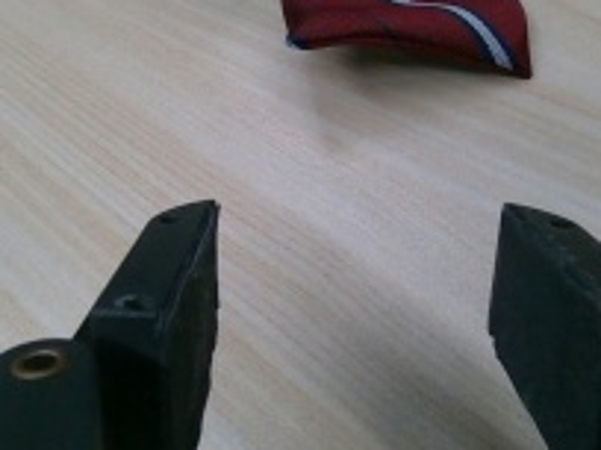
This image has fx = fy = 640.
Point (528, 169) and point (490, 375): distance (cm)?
4.9 cm
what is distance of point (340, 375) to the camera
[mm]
136 mm
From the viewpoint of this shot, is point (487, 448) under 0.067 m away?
No
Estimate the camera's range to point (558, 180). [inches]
5.7 in
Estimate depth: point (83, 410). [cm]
6.1 cm
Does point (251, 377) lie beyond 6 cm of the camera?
Yes
